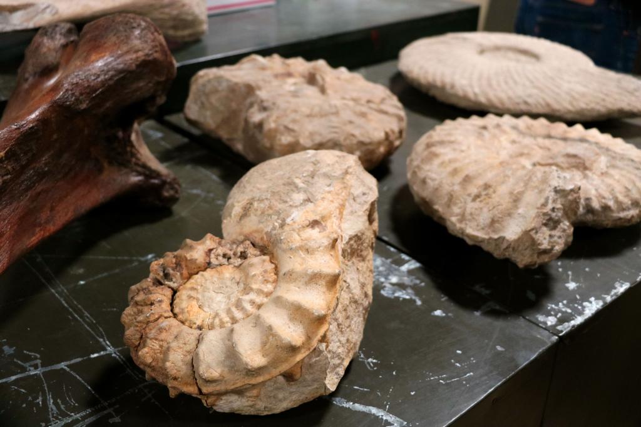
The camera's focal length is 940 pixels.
Find the real distance, not the image one, between pixel <310, 195> and the beige fossil rock located at <265, 291>. Use centimeters. Number only.
Answer:
10.3
Okay, how far behind the beige fossil rock located at <265, 291> does pixel <483, 351> sit? Use centimeters. Number only.
Answer:
12.4
How far is it from pixel <483, 351> over to pixel <297, 192>? Use centimeters. Number only.
Answer:
22.4
Of pixel <120, 280> and pixel <310, 195>, which is a longer way from the camera?
Answer:
pixel <120, 280>
